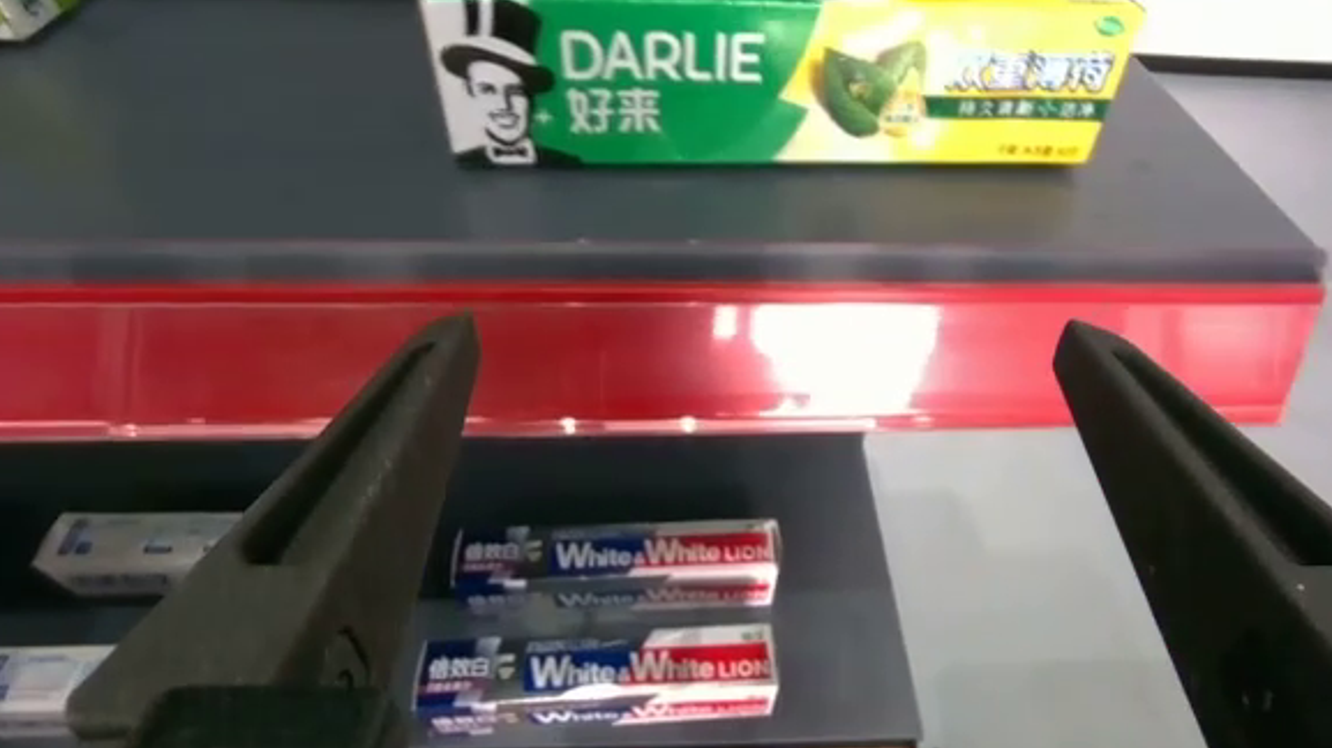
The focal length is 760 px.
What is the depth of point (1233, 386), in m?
0.218
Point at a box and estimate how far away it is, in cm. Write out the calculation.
Location: (622, 63)
Edges: (435, 61), (1127, 61)
Apparent span = 1127 - 435 = 692 px
Actual span ≈ 19.3 cm
Distance from the camera = focal length * actual span / apparent span = 760 * 19.3 / 692 = 21.2 cm
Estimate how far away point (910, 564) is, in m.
1.138
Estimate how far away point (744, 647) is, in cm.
49.7
